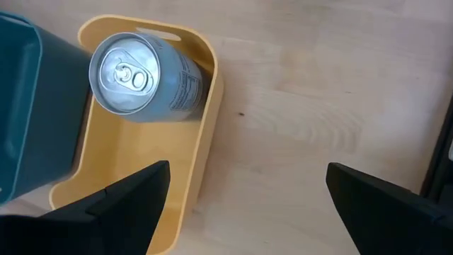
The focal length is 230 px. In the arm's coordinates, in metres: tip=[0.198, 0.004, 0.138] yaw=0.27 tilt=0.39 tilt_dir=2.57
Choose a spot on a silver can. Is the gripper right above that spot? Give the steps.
Silver can: pixel (148, 88)
Going straight down, the gripper lands at: (272, 136)
Gap right in the picture ≈ -0.072 m
Gap up in the picture ≈ 0.042 m
Picture right, in the arm's axes = (cos(yaw), sin(yaw)) = (cos(0.27), sin(0.27)) = (0.964, 0.267)
Picture up, in the arm's axes = (-sin(yaw), cos(yaw)) = (-0.267, 0.964)
Move = gap right · picture right + gap up · picture up = -0.072 · (0.964, 0.267) + 0.042 · (-0.267, 0.964) = (-0.081, 0.021) m
Goal = tip + move = (0.198, 0.004) + (-0.081, 0.021) = (0.117, 0.025) m
Distance to move = √((-0.081)² + 0.021²) = 0.084 m
Lined up (within 0.02 m)? 0.084 ≥ 0.02, so no
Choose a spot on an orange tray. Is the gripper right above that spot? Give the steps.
Orange tray: pixel (124, 145)
Going straight down, the gripper lands at: (272, 136)
Gap right in the picture ≈ -0.183 m
Gap up in the picture ≈ -0.017 m
Picture right, in the arm's axes = (cos(yaw), sin(yaw)) = (cos(0.27), sin(0.27)) = (0.964, 0.267)
Picture up, in the arm's axes = (-sin(yaw), cos(yaw)) = (-0.267, 0.964)
Move = gap right · picture right + gap up · picture up = -0.183 · (0.964, 0.267) + (-0.017) · (-0.267, 0.964) = (-0.172, -0.065) m
Goal = tip + move = (0.198, 0.004) + (-0.172, -0.065) = (0.026, -0.061) m
Distance to move = √((-0.172)² + (-0.065)²) = 0.184 m
Lined up (within 0.02 m)? 0.184 ≥ 0.02, so no
